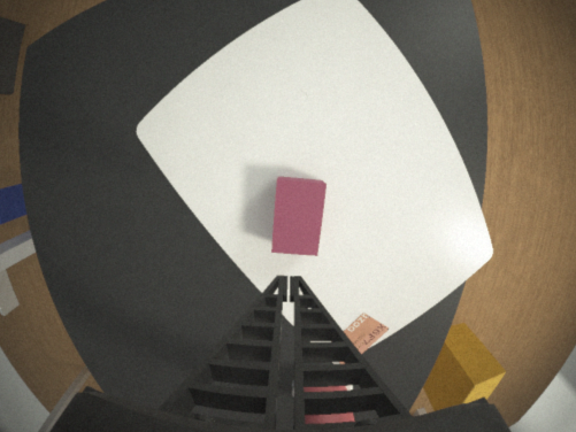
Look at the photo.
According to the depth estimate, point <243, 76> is 214 mm from the camera.
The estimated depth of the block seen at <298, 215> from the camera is 222 mm.
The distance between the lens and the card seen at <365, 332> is 291 mm.
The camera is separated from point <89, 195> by 243 mm.
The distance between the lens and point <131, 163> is 235 mm.
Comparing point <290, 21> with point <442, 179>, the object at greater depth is point <442, 179>.
